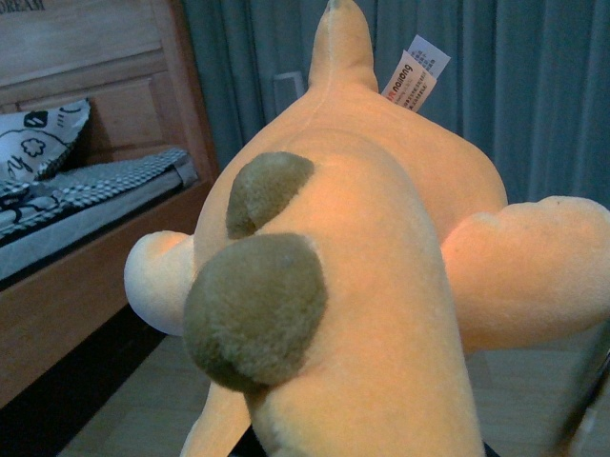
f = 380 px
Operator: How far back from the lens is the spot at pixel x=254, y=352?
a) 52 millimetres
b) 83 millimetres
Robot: a)
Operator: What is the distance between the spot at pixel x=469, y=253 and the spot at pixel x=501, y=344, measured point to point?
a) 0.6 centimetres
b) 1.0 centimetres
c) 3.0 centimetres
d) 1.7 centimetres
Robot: c)
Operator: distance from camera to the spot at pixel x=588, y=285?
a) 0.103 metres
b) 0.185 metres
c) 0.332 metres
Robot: a)
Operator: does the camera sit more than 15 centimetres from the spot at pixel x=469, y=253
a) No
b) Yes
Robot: a)
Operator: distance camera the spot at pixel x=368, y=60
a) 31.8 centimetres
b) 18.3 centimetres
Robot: b)
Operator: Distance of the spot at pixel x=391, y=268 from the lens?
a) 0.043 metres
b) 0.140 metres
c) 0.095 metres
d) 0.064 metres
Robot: d)
